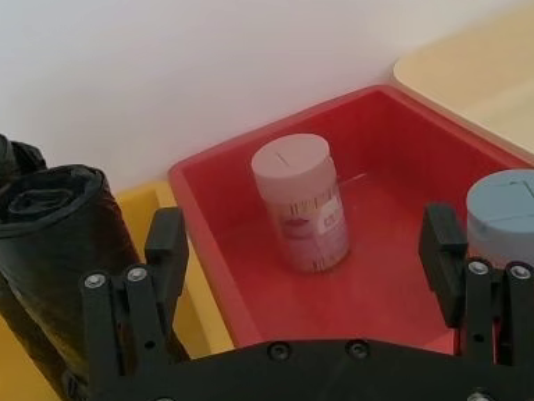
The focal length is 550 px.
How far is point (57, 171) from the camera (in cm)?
21.3
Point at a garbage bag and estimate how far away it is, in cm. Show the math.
Location: (53, 227)
Edges: (21, 300), (125, 228)
Size in the image = sqrt((125 - 21)**2 + (300 - 228)**2) = 126 px
Real size ~ 4.6 cm
Depth = focal length * real size / size in the image = 550 * 4.6 / 126 = 20.1 cm
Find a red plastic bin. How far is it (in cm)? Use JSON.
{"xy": [402, 155], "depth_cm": 44.8}
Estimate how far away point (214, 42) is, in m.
0.387
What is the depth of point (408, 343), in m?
0.322
